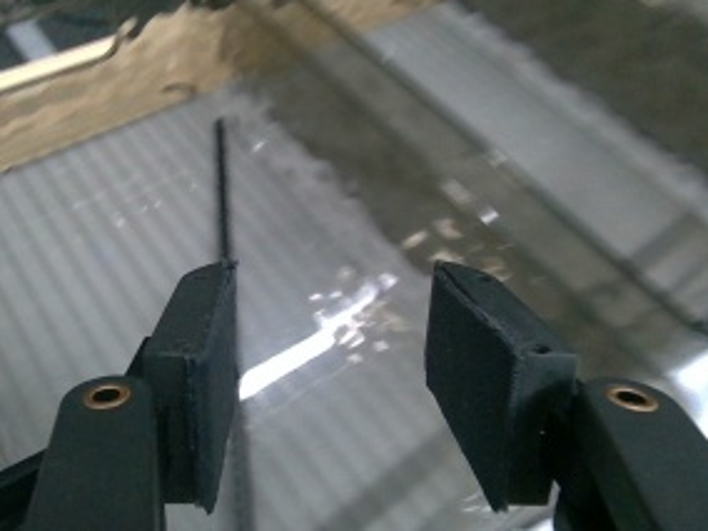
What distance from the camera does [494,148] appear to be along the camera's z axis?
0.31m

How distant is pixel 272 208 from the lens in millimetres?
252

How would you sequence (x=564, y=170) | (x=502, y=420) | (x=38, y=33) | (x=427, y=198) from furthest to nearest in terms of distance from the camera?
(x=564, y=170) > (x=38, y=33) > (x=427, y=198) > (x=502, y=420)

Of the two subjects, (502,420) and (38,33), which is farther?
(38,33)

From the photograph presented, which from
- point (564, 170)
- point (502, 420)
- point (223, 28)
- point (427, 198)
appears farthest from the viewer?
point (564, 170)

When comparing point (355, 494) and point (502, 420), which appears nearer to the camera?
point (502, 420)

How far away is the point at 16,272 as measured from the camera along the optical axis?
0.21 meters

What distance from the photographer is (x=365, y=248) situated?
0.764ft

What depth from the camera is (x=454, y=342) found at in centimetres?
9.4

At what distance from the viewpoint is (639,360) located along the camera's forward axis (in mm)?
156

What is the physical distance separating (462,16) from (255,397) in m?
0.29

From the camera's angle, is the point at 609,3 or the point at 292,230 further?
the point at 609,3

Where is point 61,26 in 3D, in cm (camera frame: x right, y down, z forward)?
(-12.7, -10.4, 22.1)

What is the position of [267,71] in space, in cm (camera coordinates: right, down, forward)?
(-3.8, -8.4, 23.2)

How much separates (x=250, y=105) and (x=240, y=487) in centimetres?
16.9

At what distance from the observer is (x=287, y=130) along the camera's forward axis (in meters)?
0.24

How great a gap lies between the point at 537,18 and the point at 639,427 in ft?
1.07

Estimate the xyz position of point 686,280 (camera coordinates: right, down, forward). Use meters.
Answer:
(0.157, 0.007, 0.278)

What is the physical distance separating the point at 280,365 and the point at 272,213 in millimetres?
75

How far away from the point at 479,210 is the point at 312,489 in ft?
0.37

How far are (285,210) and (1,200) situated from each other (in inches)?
5.07

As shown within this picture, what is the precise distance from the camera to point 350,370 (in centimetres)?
21.7

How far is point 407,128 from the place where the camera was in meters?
0.20
